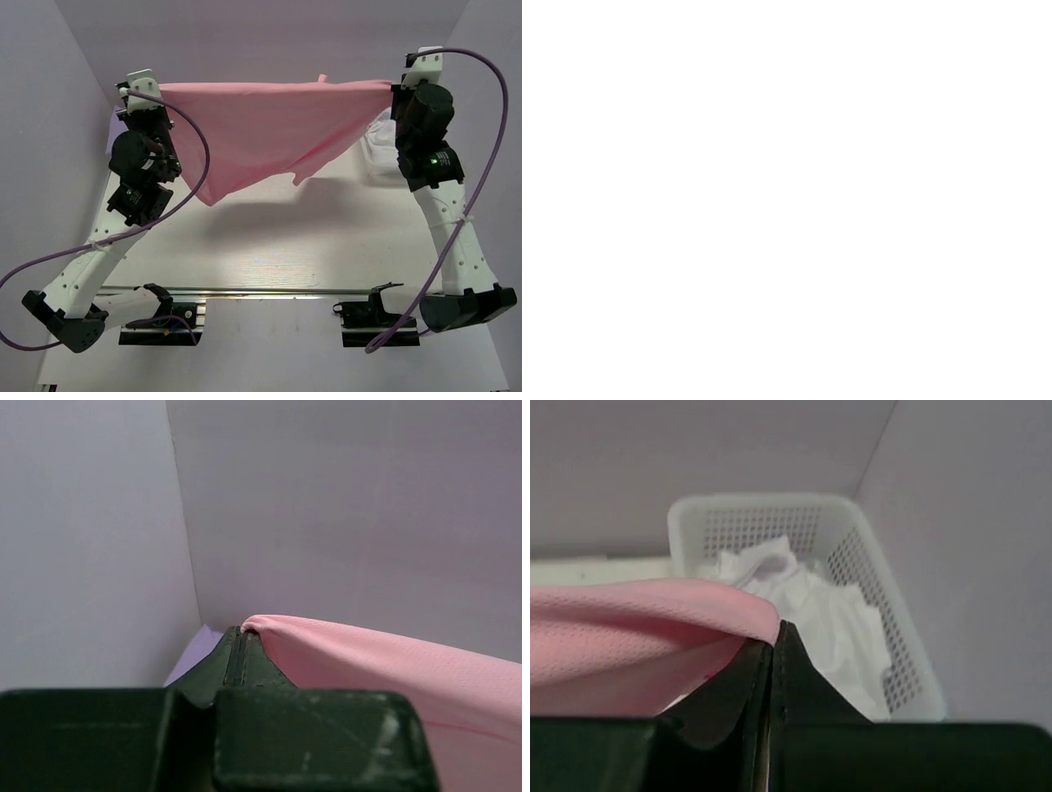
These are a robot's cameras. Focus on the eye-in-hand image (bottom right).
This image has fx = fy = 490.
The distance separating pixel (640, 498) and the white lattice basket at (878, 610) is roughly 0.330 m.
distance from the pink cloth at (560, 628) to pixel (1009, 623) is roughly 0.397 m
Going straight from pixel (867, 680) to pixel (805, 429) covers 0.307 m.
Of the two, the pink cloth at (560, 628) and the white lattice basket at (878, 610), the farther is the white lattice basket.
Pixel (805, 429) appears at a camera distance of 0.581 m.
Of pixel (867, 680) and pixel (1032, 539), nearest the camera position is pixel (1032, 539).
